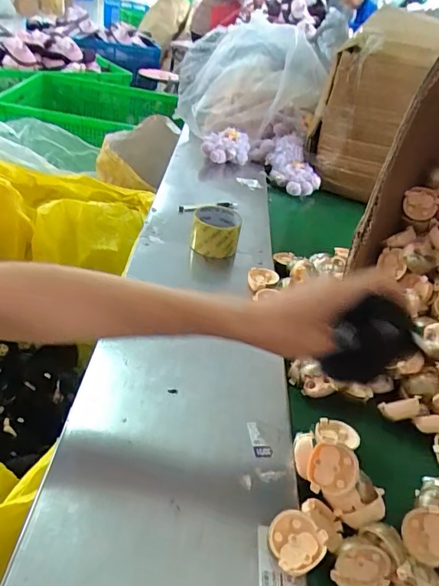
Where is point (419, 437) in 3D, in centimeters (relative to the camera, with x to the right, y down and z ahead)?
(24.0, 17.3, 55.2)

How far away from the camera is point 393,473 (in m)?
0.600

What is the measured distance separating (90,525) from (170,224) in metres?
0.563

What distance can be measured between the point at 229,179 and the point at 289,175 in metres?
0.146

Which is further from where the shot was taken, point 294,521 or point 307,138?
point 307,138

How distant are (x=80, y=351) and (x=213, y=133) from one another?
61.6 cm

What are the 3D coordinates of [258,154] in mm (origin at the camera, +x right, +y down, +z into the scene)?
(97, -346, 1155)

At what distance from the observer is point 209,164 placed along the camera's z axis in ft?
3.690

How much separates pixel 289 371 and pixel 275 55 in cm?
92.4

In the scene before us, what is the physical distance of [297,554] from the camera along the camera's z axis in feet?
1.270

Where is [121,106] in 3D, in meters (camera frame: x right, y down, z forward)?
(-0.452, -0.857, 2.117)

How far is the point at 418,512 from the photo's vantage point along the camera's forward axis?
17.57 inches

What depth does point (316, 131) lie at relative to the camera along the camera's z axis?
1.212 meters

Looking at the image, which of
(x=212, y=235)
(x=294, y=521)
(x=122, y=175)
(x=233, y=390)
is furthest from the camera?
(x=122, y=175)

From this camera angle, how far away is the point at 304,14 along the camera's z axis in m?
2.288

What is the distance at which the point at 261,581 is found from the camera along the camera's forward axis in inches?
15.01

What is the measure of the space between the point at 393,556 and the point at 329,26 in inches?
50.05

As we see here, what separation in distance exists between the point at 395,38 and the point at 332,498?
0.940m

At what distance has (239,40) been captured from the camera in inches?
46.83

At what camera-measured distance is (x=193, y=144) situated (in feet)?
3.931

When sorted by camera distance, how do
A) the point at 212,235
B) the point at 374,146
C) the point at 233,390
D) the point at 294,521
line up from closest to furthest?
the point at 294,521
the point at 233,390
the point at 212,235
the point at 374,146

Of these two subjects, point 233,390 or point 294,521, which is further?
point 233,390

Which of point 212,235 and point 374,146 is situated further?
point 374,146
